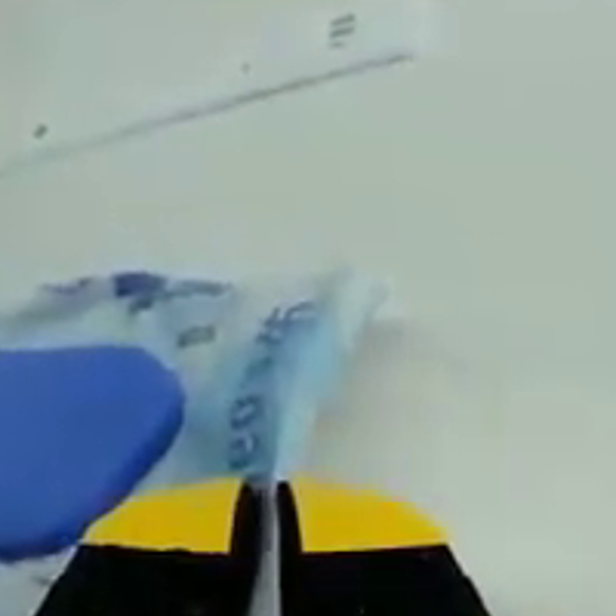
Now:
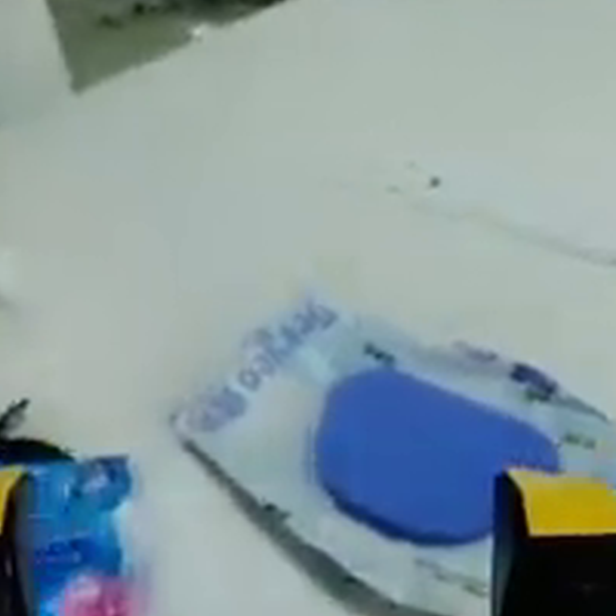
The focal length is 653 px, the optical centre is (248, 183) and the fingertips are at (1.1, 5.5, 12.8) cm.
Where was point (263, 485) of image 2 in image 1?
out of view
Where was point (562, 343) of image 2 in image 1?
[175, 225]
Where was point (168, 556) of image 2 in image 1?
out of view
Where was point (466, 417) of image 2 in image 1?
[67, 371]
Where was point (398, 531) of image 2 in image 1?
[12, 550]
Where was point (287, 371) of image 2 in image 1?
out of view
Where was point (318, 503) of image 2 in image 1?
out of view
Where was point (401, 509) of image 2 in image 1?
[11, 522]
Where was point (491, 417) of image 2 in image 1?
[92, 358]
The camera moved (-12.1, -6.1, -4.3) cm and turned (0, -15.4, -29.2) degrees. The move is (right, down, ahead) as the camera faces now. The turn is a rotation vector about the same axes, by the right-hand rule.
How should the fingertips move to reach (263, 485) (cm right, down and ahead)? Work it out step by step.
Same point in image 1: out of view, so can't triangulate
Estimated depth ≈ 24.6 cm
Right of the camera ≈ 0.6 cm
Down from the camera ≈ 12.3 cm
Offset = (right, down, depth) - fingertips = (0.6, 12.3, 24.6) - (1.1, 5.5, 12.8) = (-0.5, 6.8, 11.8) cm
Would closing now pinch that exact spot? no
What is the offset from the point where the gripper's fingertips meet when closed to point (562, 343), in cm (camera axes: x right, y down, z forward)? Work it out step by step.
Same point in image 1: (175, 225)
Lens distortion: too large to triangulate
Estimated depth ≈ 28.9 cm
Right of the camera ≈ 15.5 cm
Down from the camera ≈ 7.9 cm
Offset = (right, down, depth) - fingertips = (15.5, 7.9, 28.9) - (1.1, 5.5, 12.8) = (14.4, 2.4, 16.1) cm
Would closing now pinch that exact spot? no
